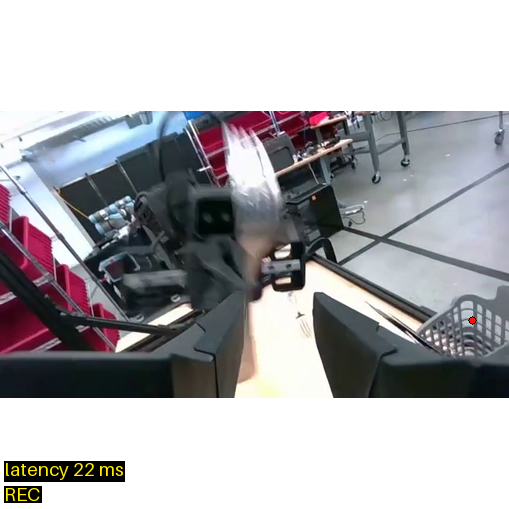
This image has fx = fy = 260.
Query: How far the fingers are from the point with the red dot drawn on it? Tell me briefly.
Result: Around 36 cm, I'd say.
